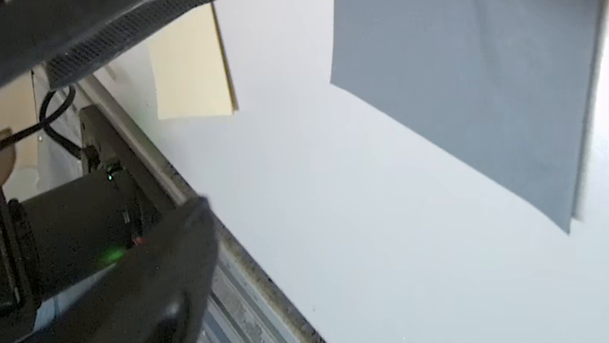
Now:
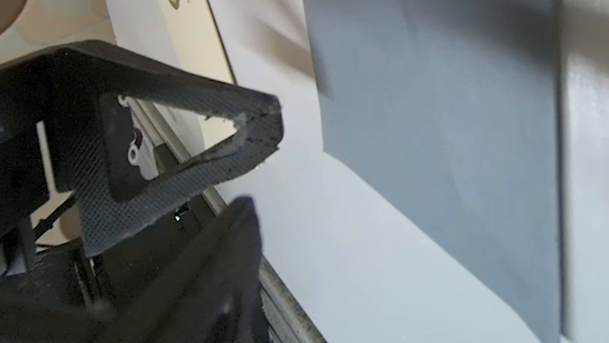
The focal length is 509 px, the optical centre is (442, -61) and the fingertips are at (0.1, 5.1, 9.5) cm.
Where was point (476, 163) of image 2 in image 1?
[505, 66]
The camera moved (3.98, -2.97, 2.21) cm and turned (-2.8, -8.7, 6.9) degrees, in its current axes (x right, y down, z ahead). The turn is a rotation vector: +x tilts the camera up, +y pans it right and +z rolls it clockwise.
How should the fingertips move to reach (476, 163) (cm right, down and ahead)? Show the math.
In image 1: (505, 66)
Lens distortion: small
Without the rotation = (505, 66) rotated by (2.8, 8.7, -6.9) degrees = (598, 30)
Shift in y = 30 - 163 = -133 px
Pixels from centre = 30 - (-61) = 91 px
Depth = (focal length * move down - pixels from centre * move ahead) / shift = (509 * (-2.97) - 91 * 2.21) / (-133) = (-1511.73 - 201.11) / (-133) = -1712.84 / (-133) = 12.9 cm
Right of the camera ≈ 0.9 cm
Down from the camera ≈ 5.3 cm
From the fingertips = (right, down, depth) - fingertips = (0.9, 5.3, 12.9) - (0.1, 5.1, 9.5) = (0.8, 0.2, 3.4) cm
Between the fingers? no
